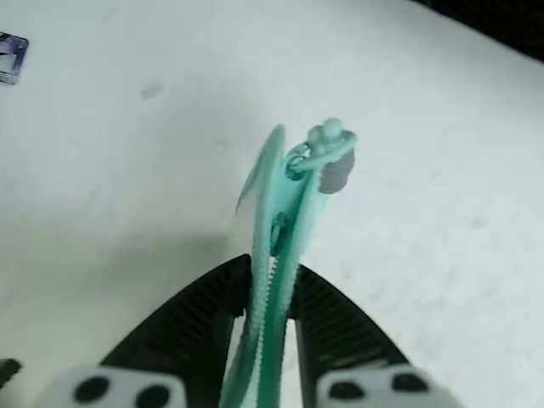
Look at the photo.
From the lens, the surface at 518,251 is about 338mm away.
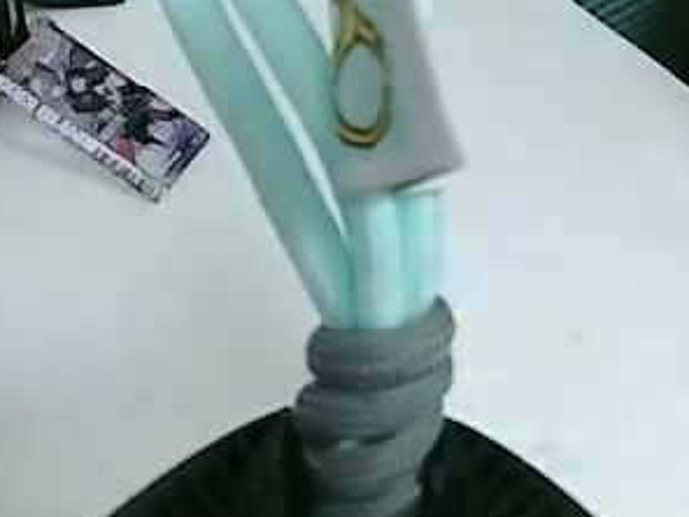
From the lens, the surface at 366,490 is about 126mm away.
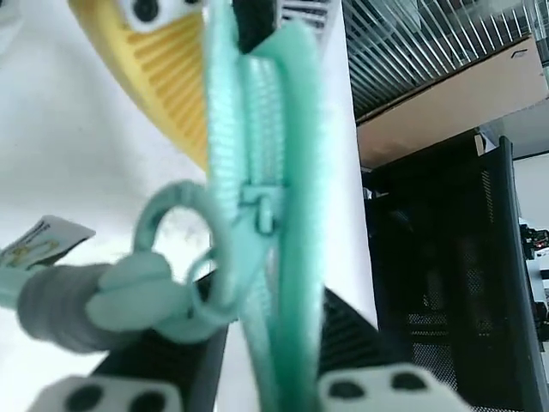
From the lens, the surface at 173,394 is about 77mm away.
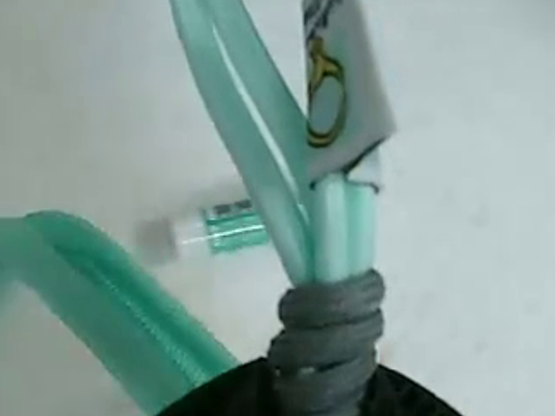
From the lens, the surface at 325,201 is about 126mm away.
